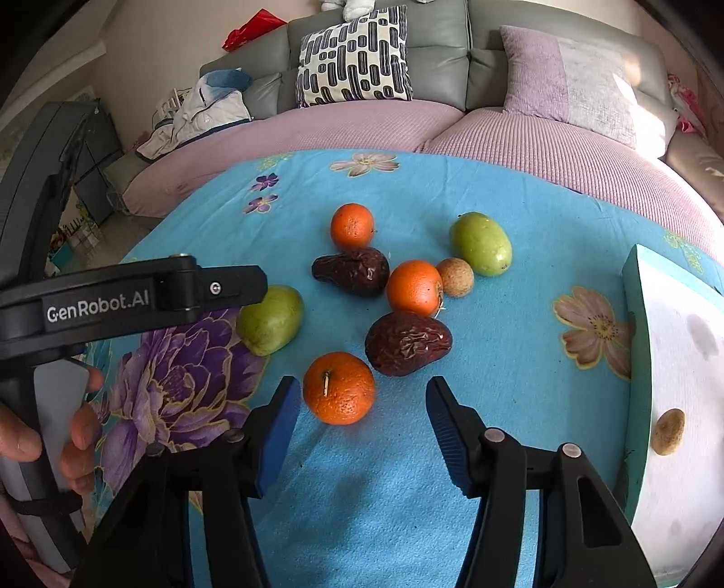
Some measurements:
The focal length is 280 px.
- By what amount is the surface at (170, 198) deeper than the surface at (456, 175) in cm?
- About 48.9cm.
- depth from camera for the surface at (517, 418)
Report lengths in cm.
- Maybe 11.7cm.
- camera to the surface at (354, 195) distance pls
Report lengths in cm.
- Depth: 27.2cm.
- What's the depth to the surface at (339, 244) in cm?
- Depth: 21.0cm.
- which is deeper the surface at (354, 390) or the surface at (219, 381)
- The surface at (219, 381) is further.
